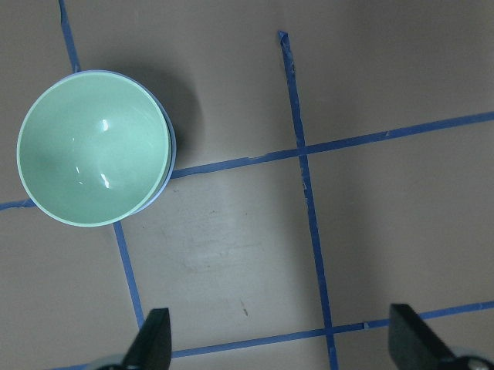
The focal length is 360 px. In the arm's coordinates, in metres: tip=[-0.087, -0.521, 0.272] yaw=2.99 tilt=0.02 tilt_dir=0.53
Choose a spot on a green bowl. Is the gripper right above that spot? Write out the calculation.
Green bowl: pixel (96, 140)
Where the gripper would land: (265, 203)
Error right in the image ≈ -0.194 m
Error up in the image ≈ 0.081 m
Image right, in the arm's axes = (cos(yaw), sin(yaw)) = (cos(2.99), sin(2.99)) = (-0.989, 0.151)
Image up, in the arm's axes = (-sin(yaw), cos(yaw)) = (-0.151, -0.989)
Move = error right · image right + error up · image up = -0.194 · (-0.989, 0.151) + 0.081 · (-0.151, -0.989) = (0.180, -0.109) m
New position = tip + move = (-0.087, -0.521) + (0.180, -0.109) = (0.093, -0.630) m
Distance to move = √(0.180² + (-0.109)²) = 0.210 m
Lined up (within 0.02 m)? 0.210 ≥ 0.02, so no
